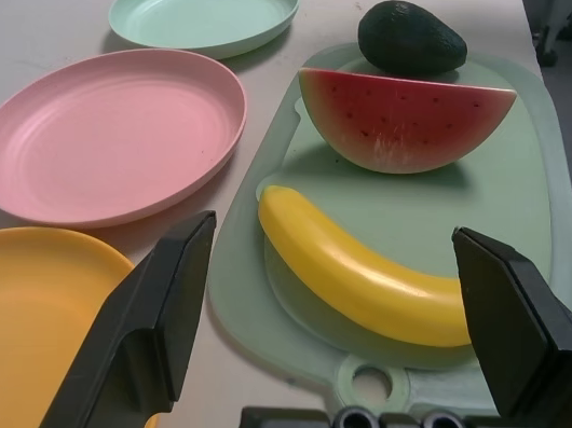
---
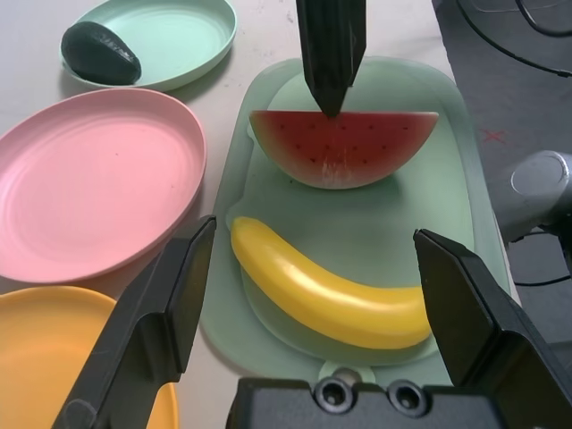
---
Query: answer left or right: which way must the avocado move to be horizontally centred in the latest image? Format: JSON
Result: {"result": "right"}
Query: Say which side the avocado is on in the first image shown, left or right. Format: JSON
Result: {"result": "right"}
